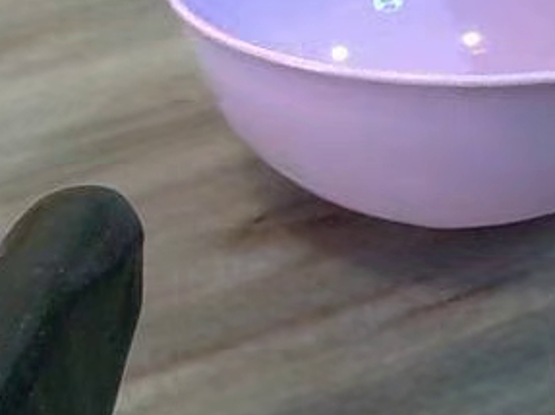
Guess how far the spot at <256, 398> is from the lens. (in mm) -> Roughly 164 millimetres.
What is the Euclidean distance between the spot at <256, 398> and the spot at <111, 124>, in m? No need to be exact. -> Roughly 0.13 metres.
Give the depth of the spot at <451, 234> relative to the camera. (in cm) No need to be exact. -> Roughly 20 centimetres.
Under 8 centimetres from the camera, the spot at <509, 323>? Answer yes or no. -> No.
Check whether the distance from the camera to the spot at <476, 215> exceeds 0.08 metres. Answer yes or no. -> Yes.
